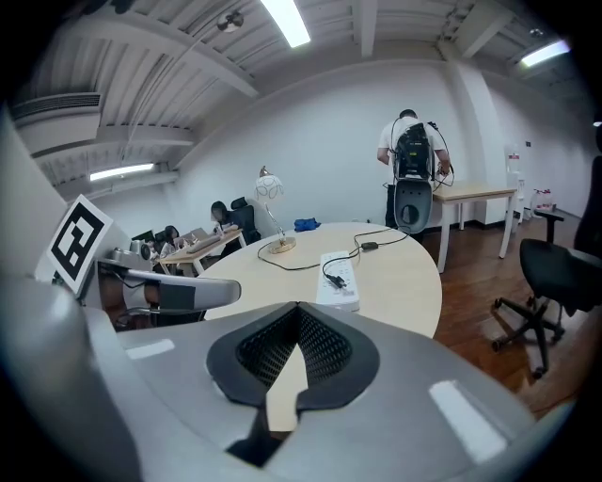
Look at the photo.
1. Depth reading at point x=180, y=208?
Approx. 2.68 m.
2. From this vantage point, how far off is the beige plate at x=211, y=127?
Not visible.
